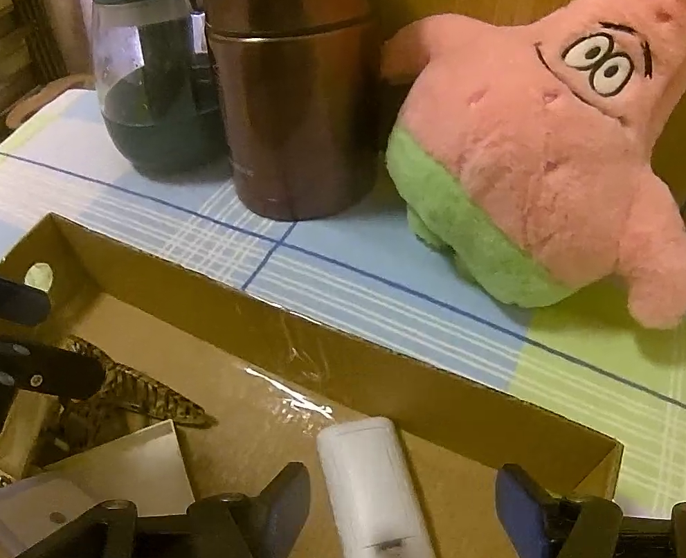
<question>What's the distance to the surface at (x=612, y=84) from the camera position? Answer in a sentence.</question>
<answer>Seen from the camera, the surface at (x=612, y=84) lies at a depth of 9.1 inches.</answer>
<question>Can you tell me which is farther away, the striped brown patterned toy located at (x=142, y=391) or the white remote-shaped bar located at (x=384, y=495)? Answer in a sentence.</question>
<answer>Depth comparison of the striped brown patterned toy located at (x=142, y=391) and the white remote-shaped bar located at (x=384, y=495): the farther is the striped brown patterned toy.</answer>
<question>Estimate the true distance between the pale card located at (x=128, y=460) and the surface at (x=636, y=282). Answer in a sentence.</question>
<answer>The straight-line distance between the pale card located at (x=128, y=460) and the surface at (x=636, y=282) is 11.2 inches.</answer>
<question>Find the distance between the open cardboard box located at (x=336, y=356) and the camera. Answer in a sentence.</question>
<answer>The distance from the camera to the open cardboard box located at (x=336, y=356) comes out to 9.2 inches.</answer>
<question>What distance is the pale card located at (x=128, y=460) from the camera at? Answer in a sentence.</question>
<answer>The distance from the camera to the pale card located at (x=128, y=460) is 9.4 inches.</answer>
<question>How far does the surface at (x=290, y=453) lie from the point of view of this shot? Answer in a sentence.</question>
<answer>Seen from the camera, the surface at (x=290, y=453) lies at a depth of 9.6 inches.</answer>
<question>Which is closer to the camera if you compare the surface at (x=235, y=282) and the surface at (x=535, y=397)? Answer in a sentence.</question>
<answer>In this photo, of the surface at (x=235, y=282) and the surface at (x=535, y=397), the one closer to the camera is the surface at (x=535, y=397).</answer>
